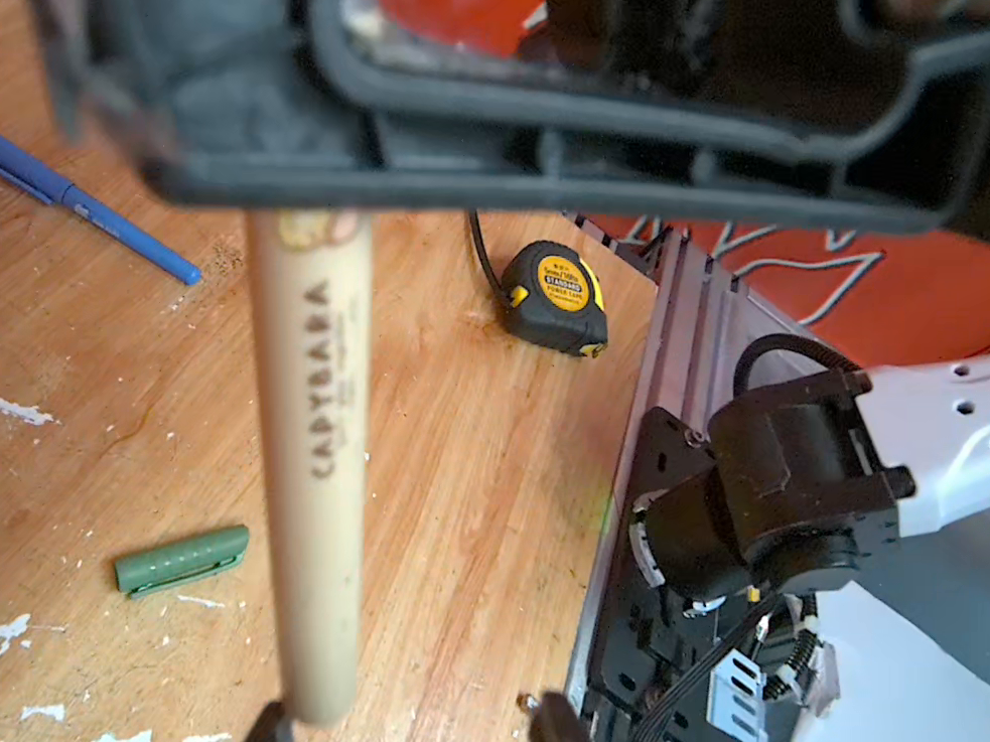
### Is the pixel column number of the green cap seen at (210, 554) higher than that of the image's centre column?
no

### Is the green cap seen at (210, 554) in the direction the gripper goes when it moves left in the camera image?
yes

